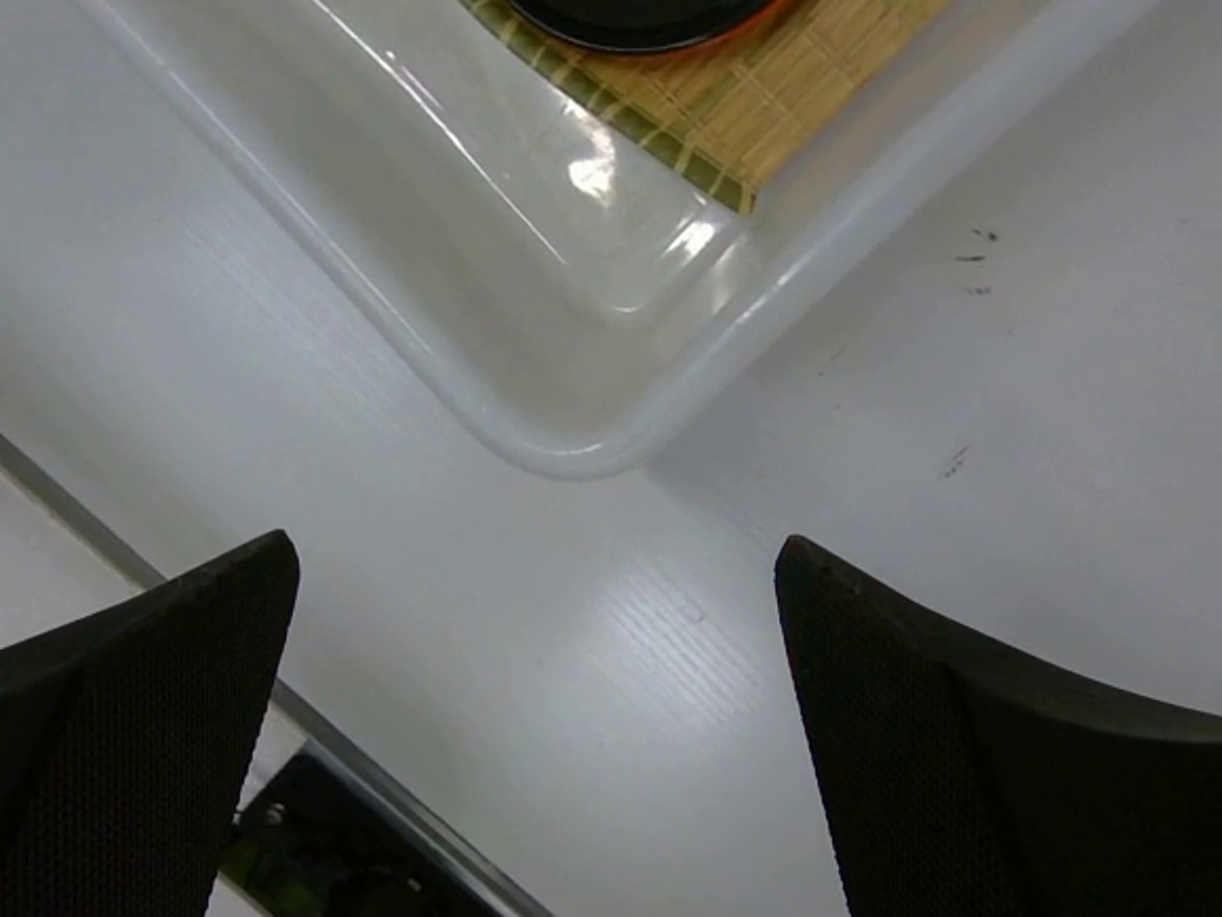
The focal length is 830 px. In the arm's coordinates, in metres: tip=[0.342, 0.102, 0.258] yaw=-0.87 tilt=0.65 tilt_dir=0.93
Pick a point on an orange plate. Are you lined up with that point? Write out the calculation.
Orange plate: pixel (772, 7)
Where the gripper would land if lowered straight down: (612, 421)
Offset right in the picture ≈ 0.045 m
Offset up in the picture ≈ 0.137 m
Picture right, in the arm's axes = (cos(yaw), sin(yaw)) = (cos(-0.87), sin(-0.87)) = (0.645, -0.764)
Picture up, in the arm's axes = (-sin(yaw), cos(yaw)) = (0.764, 0.645)
Move = offset right × picture right + offset up × picture up = 0.045 × (0.645, -0.764) + 0.137 × (0.764, 0.645) = (0.134, 0.054) m
Goal = tip + move = (0.342, 0.102) + (0.134, 0.054) = (0.476, 0.156) m
Length of the move = √(0.134² + 0.054²) = 0.144 m
Lined up (within 0.02 m)? 0.144 ≥ 0.02, so no
